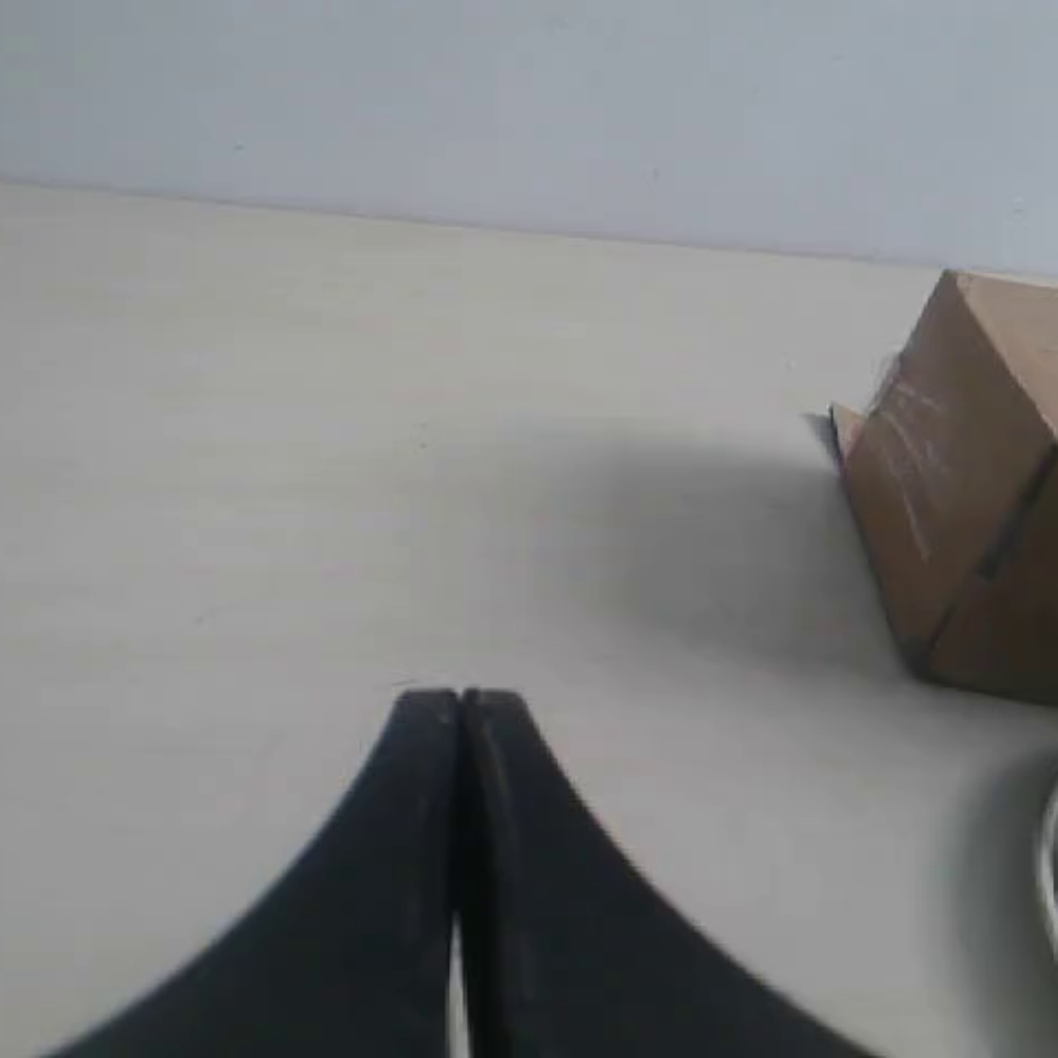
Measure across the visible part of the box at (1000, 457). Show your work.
Physical span ≈ 16.6 cm
Opposite edges: (1000, 281), (1000, 695)
Apparent span = 695 - 281 = 414 px
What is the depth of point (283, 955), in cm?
6.8
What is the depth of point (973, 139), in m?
0.69
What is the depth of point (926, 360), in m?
0.45
